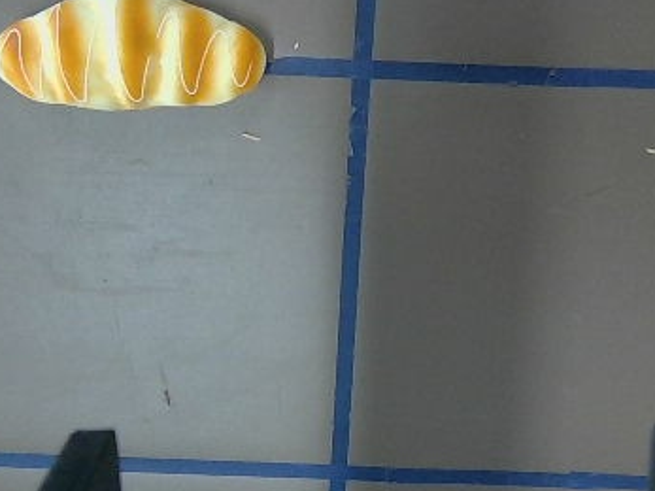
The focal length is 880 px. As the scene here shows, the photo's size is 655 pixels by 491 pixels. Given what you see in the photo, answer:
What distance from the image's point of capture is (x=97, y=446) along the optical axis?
13.2 centimetres

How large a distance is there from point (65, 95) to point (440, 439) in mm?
285

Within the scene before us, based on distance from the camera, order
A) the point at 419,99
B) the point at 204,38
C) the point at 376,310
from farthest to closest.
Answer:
the point at 376,310 → the point at 419,99 → the point at 204,38

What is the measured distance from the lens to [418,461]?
52.5 cm

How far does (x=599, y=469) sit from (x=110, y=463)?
0.448 metres

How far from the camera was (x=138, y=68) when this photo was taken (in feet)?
1.403

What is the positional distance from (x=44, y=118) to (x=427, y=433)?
280mm

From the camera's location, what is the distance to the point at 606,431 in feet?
1.703

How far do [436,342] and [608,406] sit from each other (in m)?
0.108

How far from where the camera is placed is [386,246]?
0.487m

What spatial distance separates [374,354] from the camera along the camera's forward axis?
0.506 metres

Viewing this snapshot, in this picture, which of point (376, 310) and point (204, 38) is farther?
point (376, 310)

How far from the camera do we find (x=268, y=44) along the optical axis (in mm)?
456

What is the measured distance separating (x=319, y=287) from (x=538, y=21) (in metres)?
0.184

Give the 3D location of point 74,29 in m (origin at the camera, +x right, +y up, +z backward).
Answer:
(-0.122, 0.105, -0.425)

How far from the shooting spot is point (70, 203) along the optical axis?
481 millimetres

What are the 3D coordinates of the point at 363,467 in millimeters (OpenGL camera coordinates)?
(21, -132, -527)

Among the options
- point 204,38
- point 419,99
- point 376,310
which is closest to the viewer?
point 204,38

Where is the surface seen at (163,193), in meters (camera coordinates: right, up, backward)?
(-0.089, 0.028, -0.479)

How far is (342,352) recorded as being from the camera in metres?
0.506

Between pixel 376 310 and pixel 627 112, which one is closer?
pixel 627 112

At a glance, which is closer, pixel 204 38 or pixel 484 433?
pixel 204 38

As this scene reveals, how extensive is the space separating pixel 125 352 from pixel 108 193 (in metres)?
0.093
